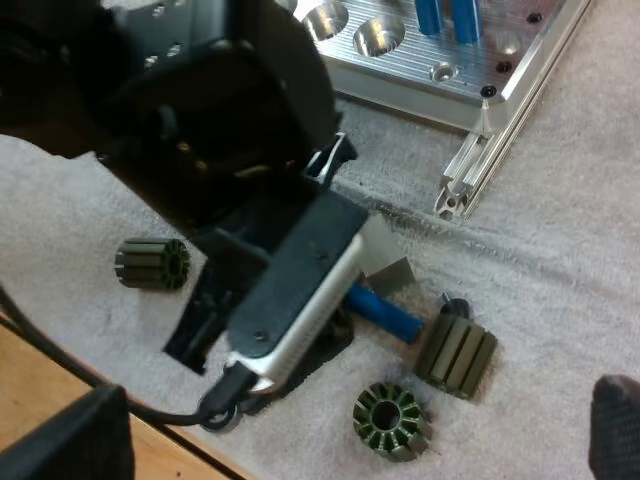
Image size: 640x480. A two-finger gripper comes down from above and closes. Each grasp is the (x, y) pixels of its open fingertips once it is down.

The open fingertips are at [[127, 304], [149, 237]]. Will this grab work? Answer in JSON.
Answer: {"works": true}

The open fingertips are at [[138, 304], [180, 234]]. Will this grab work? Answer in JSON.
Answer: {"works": true}

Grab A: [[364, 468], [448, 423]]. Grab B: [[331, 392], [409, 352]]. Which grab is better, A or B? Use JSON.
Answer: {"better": "A", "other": "misses"}

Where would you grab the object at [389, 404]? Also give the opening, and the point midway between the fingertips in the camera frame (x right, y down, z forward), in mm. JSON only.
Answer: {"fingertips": [[363, 465], [430, 389]], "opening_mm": 62, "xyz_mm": [43, 110, 377]}

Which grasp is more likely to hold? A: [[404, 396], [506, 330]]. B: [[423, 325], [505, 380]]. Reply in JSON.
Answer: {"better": "B", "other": "blocked"}

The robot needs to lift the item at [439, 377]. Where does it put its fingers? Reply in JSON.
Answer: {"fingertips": [[413, 341], [505, 383]]}

